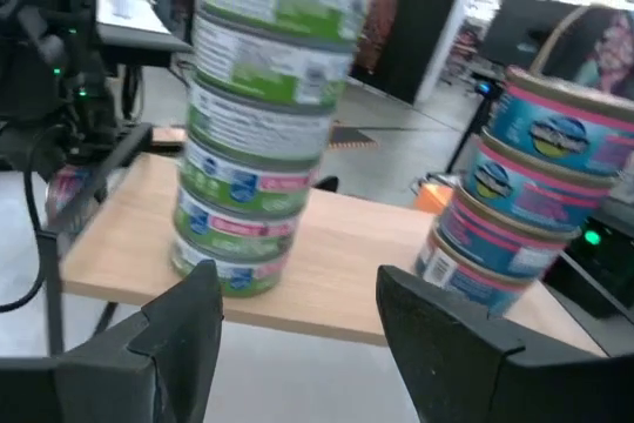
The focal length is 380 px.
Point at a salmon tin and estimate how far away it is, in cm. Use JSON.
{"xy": [548, 195], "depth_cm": 23.0}
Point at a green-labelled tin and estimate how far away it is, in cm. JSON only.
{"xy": [237, 236], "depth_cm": 21.3}
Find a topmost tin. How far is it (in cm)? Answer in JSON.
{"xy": [318, 19], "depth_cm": 15.6}
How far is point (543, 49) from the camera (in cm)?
232.4
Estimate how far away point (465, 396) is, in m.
0.07
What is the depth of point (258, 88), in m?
0.17
